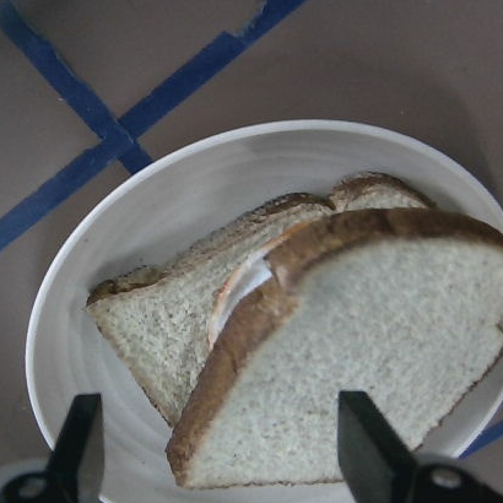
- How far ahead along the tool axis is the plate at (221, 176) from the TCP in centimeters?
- 5.2 cm
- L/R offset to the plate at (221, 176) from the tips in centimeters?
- 0.4 cm to the right
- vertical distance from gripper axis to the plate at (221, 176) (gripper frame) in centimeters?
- 6.8 cm up
